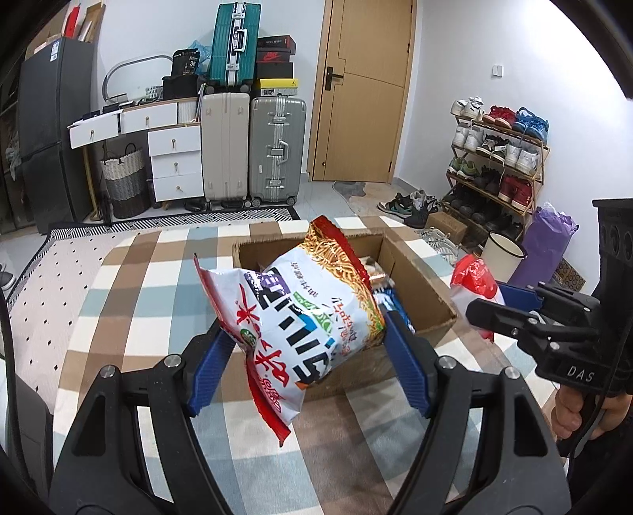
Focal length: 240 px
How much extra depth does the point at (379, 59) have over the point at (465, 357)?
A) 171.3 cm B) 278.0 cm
A
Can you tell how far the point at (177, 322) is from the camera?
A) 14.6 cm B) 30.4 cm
B
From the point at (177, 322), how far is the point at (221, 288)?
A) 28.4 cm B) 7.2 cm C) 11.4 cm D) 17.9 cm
A
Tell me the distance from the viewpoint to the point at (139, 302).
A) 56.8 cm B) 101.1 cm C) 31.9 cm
C
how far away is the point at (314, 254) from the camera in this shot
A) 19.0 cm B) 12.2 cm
B
